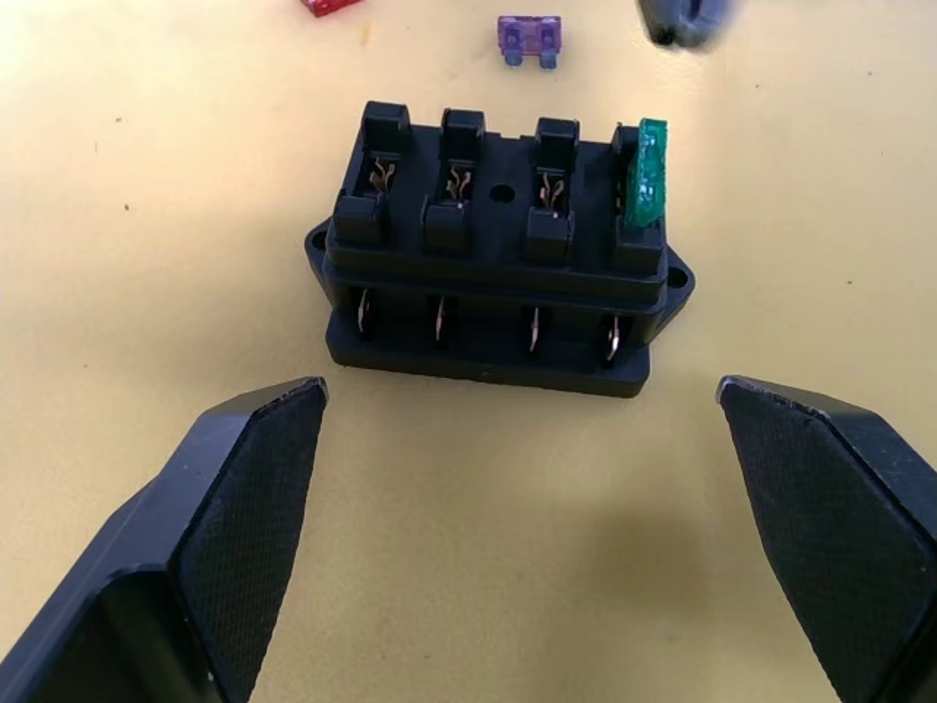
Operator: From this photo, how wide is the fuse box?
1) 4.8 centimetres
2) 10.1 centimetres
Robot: 1
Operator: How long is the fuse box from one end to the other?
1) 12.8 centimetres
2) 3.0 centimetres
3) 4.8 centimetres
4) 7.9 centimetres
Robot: 4
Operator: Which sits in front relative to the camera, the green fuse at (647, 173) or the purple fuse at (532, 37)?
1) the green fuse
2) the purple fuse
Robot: 1
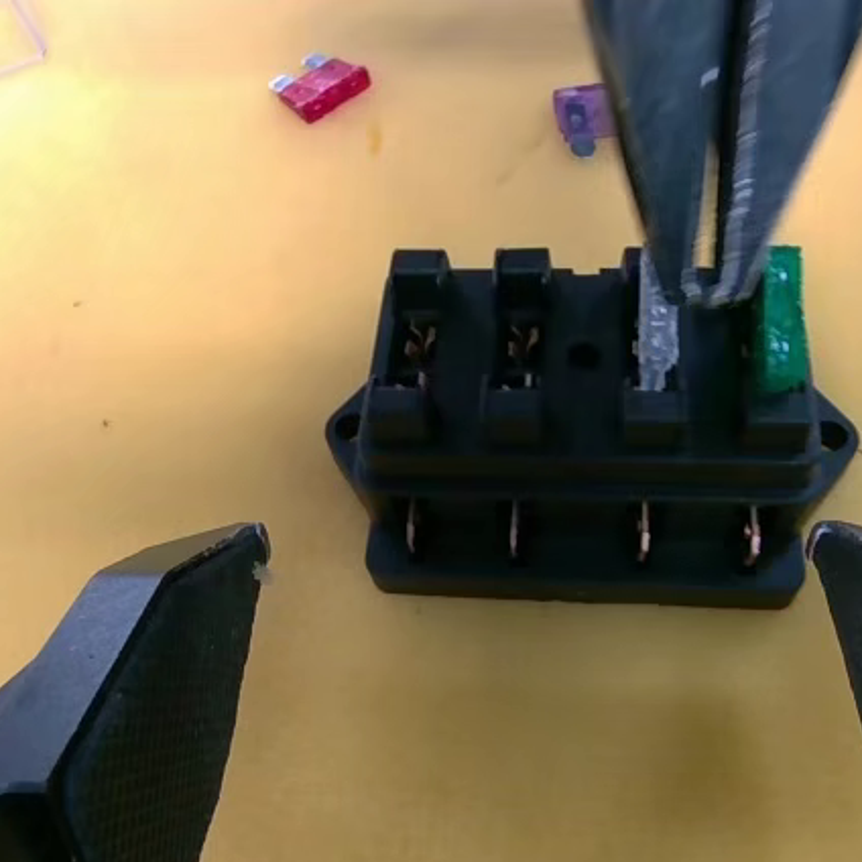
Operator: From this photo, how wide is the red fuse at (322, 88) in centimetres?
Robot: 1.8 centimetres
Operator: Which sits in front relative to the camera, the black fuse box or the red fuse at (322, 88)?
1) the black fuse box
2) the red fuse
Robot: 1
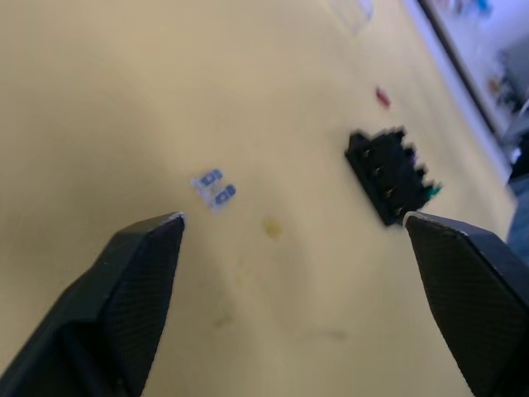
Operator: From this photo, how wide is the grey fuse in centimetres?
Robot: 1.5 centimetres
